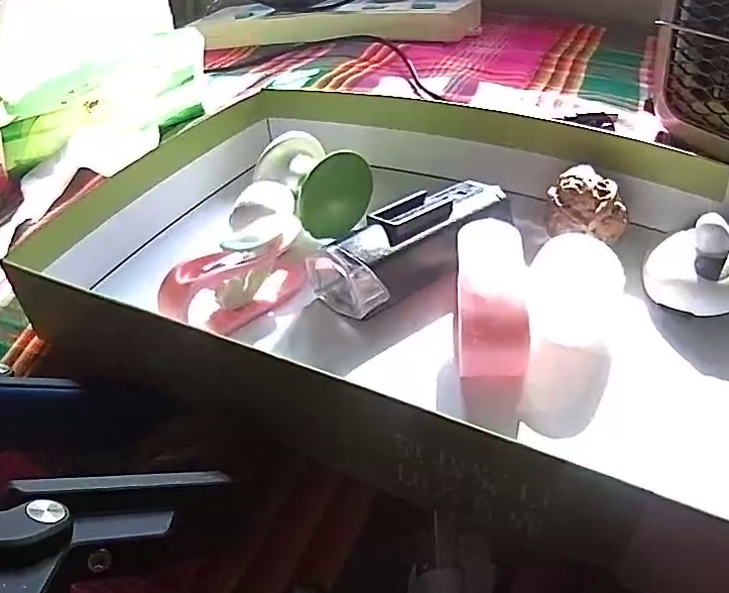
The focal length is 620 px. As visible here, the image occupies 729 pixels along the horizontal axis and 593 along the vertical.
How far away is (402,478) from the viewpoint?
0.13 metres

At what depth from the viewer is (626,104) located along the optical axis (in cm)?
33.1

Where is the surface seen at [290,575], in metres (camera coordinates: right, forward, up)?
(-0.017, 0.127, -0.060)

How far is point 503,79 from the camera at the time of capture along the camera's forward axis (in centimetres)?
36.6

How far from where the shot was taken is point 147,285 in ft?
0.72

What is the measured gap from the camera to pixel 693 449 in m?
0.14

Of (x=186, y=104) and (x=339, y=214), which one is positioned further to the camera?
(x=186, y=104)

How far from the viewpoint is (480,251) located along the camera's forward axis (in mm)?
167

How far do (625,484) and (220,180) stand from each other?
0.734 ft

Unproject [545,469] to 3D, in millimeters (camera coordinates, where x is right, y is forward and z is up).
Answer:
(32, 102, -30)

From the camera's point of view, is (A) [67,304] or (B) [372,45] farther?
(B) [372,45]

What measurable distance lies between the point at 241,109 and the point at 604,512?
0.23 m

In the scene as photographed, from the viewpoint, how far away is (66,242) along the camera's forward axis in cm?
20.6

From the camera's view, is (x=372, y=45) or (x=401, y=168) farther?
(x=372, y=45)

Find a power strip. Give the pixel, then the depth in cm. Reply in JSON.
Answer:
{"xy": [343, 20], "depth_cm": 46.5}

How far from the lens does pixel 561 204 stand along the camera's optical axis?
0.636 ft

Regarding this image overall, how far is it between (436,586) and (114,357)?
0.12m

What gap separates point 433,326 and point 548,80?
0.25 m
